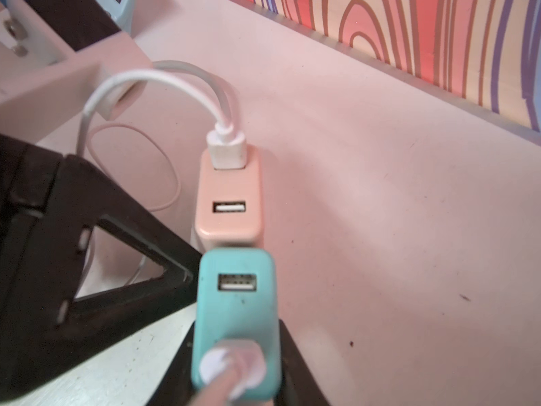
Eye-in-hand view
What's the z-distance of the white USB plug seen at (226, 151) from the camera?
3.5 inches
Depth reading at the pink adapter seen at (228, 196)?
3.4 inches
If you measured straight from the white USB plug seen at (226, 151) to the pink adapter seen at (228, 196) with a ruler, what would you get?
0.7 inches
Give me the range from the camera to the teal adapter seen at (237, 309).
2.8 inches
